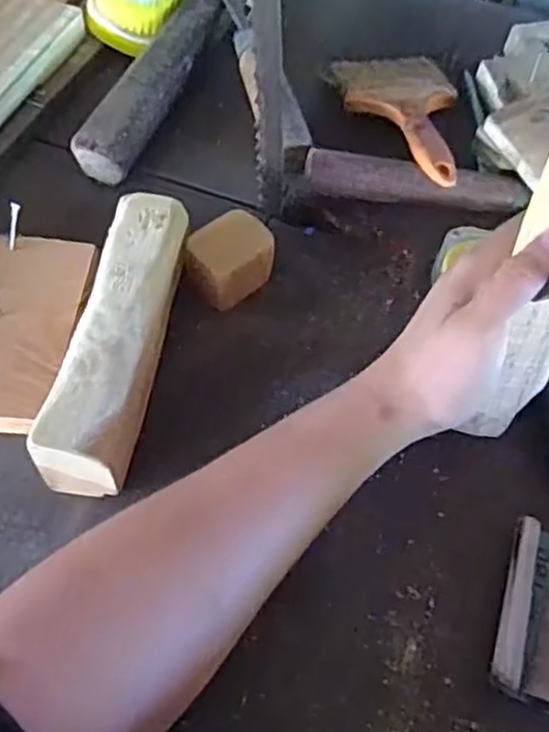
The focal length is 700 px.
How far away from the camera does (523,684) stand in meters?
0.326

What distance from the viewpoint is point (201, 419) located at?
40.9 cm

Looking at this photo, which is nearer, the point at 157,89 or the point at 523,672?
the point at 523,672

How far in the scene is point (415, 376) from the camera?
1.099ft

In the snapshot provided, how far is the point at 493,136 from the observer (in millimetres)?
481

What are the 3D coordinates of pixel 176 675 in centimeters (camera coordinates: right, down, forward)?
(-4.1, 13.0, 29.0)

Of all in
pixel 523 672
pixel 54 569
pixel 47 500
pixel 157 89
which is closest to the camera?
pixel 54 569

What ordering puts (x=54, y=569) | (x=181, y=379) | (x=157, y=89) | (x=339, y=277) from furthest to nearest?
1. (x=157, y=89)
2. (x=339, y=277)
3. (x=181, y=379)
4. (x=54, y=569)

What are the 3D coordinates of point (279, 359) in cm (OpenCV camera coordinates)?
(0.3, -0.4, 43.4)

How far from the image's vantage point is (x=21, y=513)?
0.376 m

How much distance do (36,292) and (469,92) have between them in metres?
0.372

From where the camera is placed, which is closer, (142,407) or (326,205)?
(142,407)

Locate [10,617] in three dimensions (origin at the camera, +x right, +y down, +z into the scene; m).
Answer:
(-0.106, 0.101, 0.282)

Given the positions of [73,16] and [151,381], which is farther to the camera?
[73,16]

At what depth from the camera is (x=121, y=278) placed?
15.59 inches

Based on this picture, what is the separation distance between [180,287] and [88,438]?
0.141 meters

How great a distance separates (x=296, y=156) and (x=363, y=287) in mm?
112

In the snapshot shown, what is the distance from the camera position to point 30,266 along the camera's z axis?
0.446 m

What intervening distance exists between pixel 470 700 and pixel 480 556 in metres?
0.072

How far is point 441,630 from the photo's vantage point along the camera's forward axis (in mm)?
345

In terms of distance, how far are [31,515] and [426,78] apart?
436 mm

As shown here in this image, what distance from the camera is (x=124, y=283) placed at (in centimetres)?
39.4

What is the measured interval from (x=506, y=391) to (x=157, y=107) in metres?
0.326
